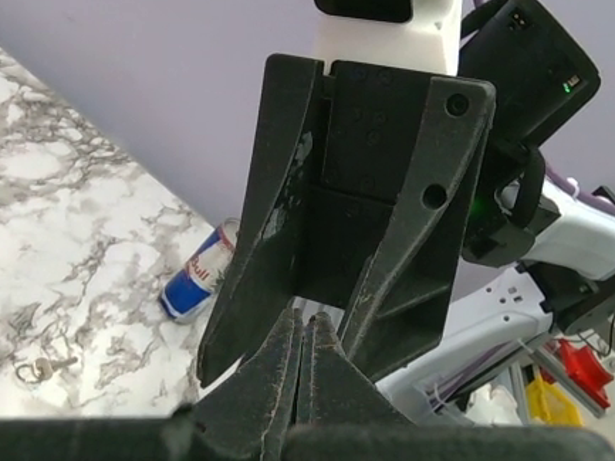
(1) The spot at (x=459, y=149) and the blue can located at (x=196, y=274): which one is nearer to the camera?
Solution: the spot at (x=459, y=149)
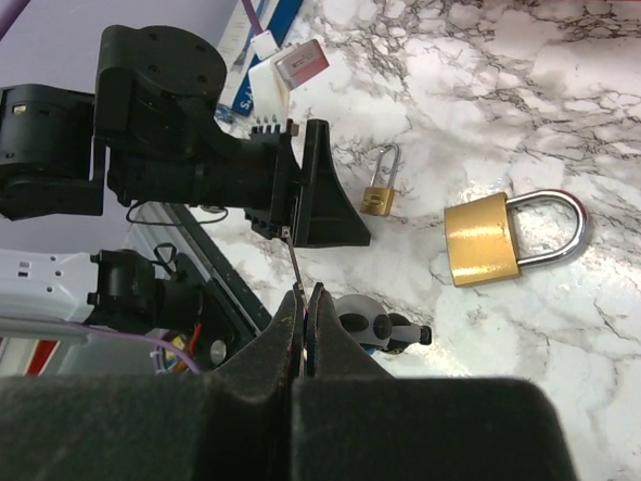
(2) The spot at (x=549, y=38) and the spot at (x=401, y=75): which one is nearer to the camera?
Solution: the spot at (x=549, y=38)
